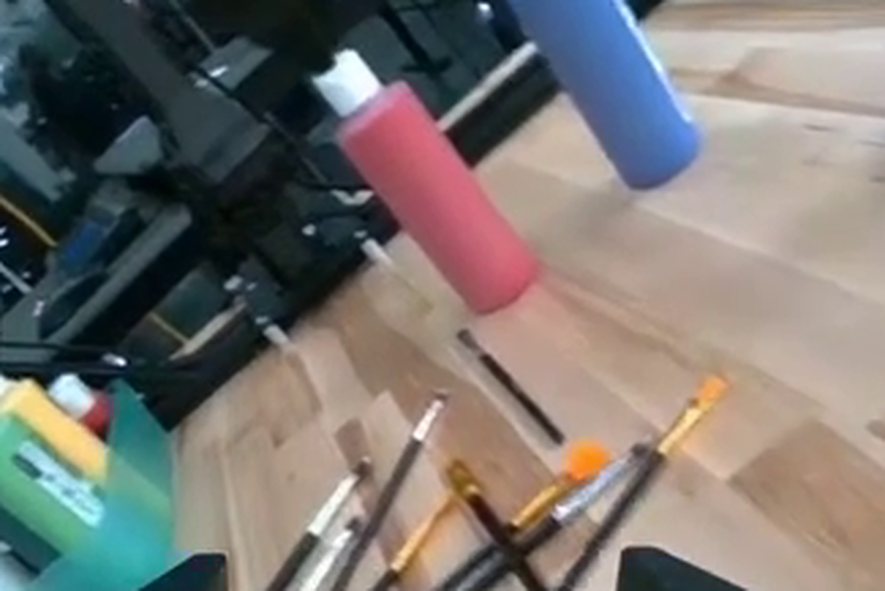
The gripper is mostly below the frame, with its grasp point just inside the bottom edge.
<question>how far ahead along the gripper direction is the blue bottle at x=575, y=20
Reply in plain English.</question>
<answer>Along where the gripper points, the separation between its tips and the blue bottle at x=575, y=20 is 40.2 cm.</answer>
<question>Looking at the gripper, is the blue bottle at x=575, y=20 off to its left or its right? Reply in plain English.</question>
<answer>The side of the gripper that the blue bottle at x=575, y=20 is on is the right.</answer>
